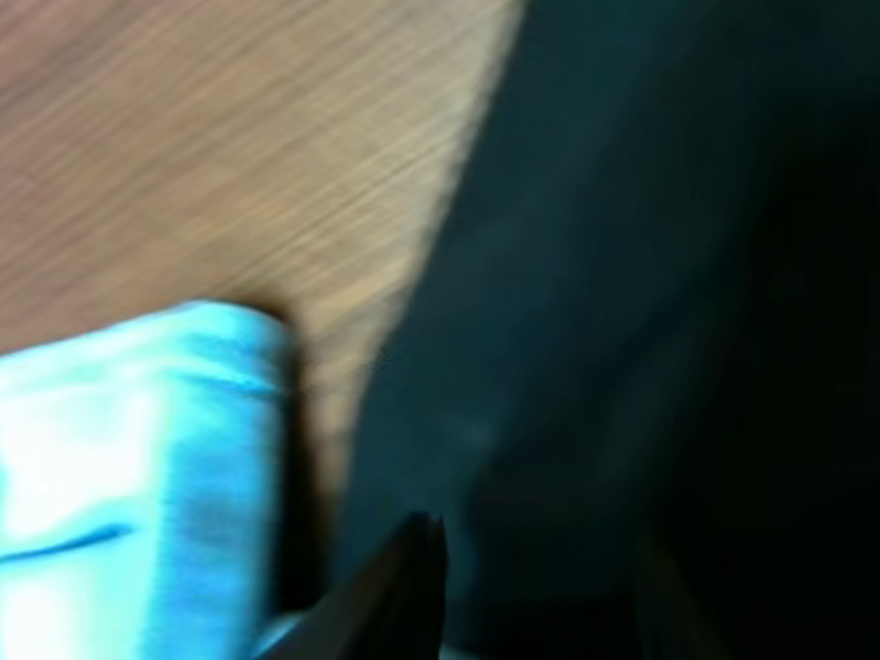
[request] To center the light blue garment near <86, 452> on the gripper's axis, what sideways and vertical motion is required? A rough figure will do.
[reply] 4 inches left, 1 inch down
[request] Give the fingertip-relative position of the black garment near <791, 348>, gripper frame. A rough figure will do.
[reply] 2 inches right, 0 inches up, 2 inches forward
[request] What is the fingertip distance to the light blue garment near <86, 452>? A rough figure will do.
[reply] 5 inches
